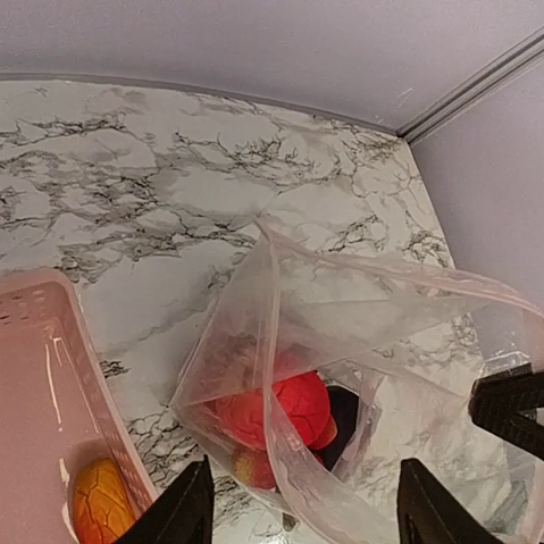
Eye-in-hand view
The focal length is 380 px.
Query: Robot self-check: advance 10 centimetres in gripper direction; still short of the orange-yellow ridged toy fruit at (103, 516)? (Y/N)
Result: N.
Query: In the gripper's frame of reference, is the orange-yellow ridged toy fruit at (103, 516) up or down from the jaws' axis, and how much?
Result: The gripper should go 14.8 centimetres down.
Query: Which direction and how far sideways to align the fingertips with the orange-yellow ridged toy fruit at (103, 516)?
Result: It comes to 13.8 centimetres to the left.
